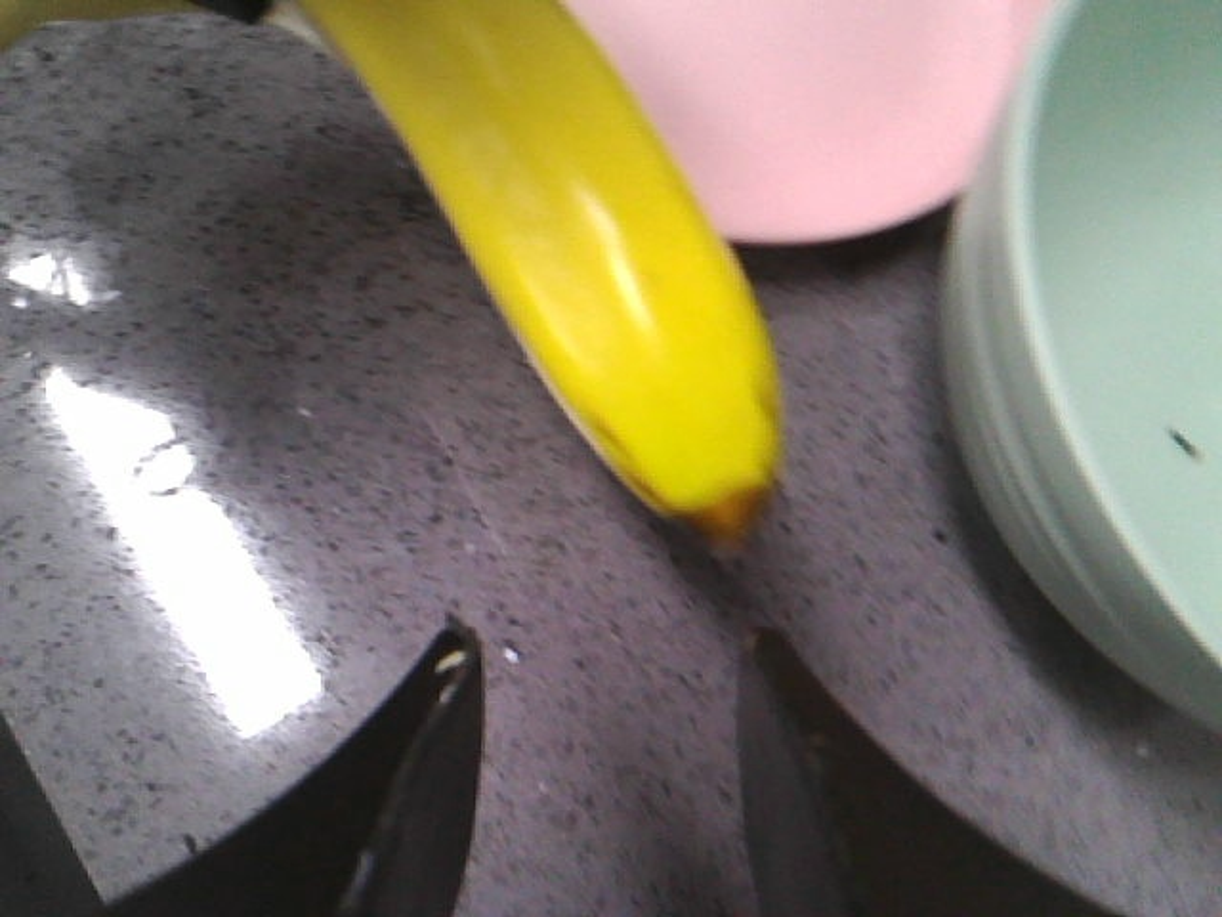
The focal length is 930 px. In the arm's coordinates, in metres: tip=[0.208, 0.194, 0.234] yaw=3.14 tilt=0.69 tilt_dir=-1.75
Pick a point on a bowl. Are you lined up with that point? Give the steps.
Bowl: at (1108, 346)
Spot straight below the gripper: (553, 719)
Offset right in the picture ≈ 0.156 m
Offset up in the picture ≈ 0.096 m
Picture right, in the arm's axes = (cos(yaw), sin(yaw)) = (cos(3.14), sin(3.14)) = (-1.000, 0.002)
Picture up, in the arm's axes = (-sin(yaw), cos(yaw)) = (-0.002, -1.000)
Move = offset right * picture right + offset up * picture up = 0.156 * (-1.000, 0.002) + 0.096 * (-0.002, -1.000) = (-0.156, -0.096) m
New position = tip + move = (0.208, 0.194) + (-0.156, -0.096) = (0.052, 0.098) m
Distance to move = sqrt((-0.156)^2 + (-0.096)^2) = 0.183 m
Lined up (within 0.02 m)? 0.183 >= 0.02, so no
